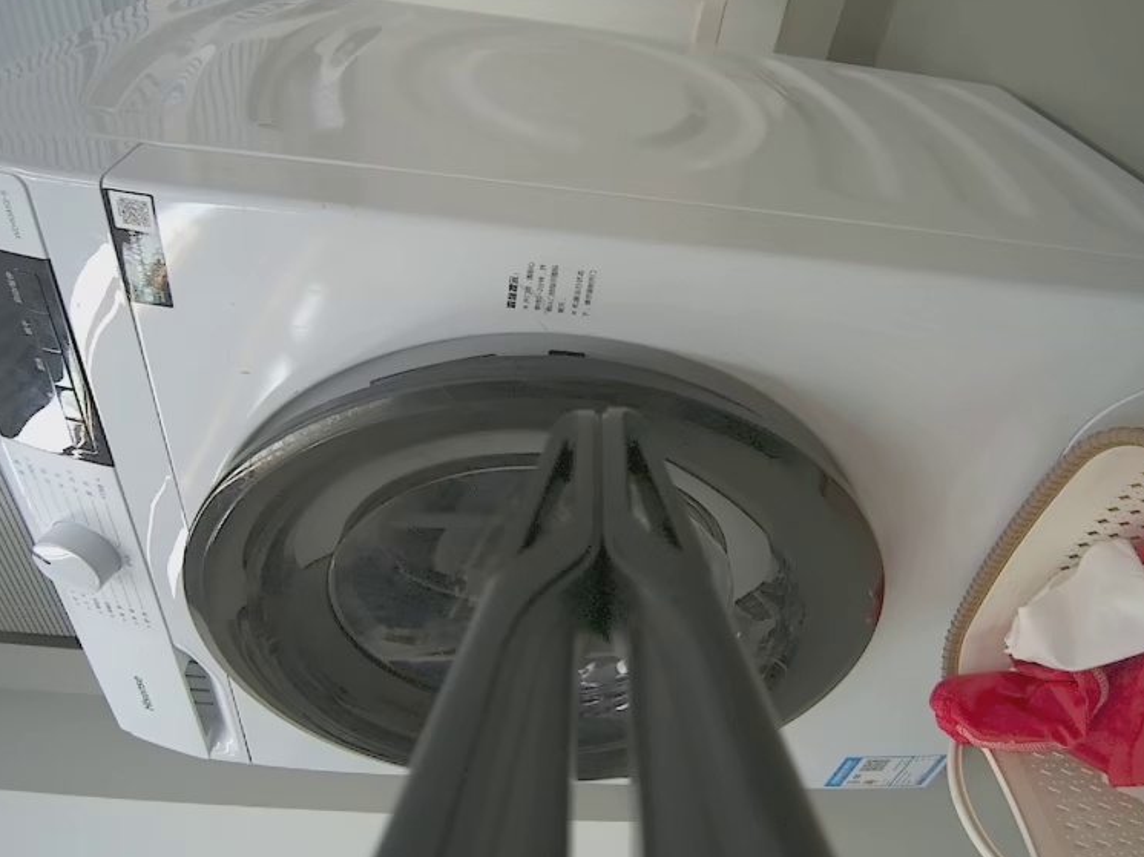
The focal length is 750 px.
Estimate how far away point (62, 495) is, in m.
0.510
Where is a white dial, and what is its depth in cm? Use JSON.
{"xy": [77, 555], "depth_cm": 53.4}
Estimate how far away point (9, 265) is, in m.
0.411
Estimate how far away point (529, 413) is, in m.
0.415
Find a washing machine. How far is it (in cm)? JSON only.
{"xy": [328, 230], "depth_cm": 39.8}
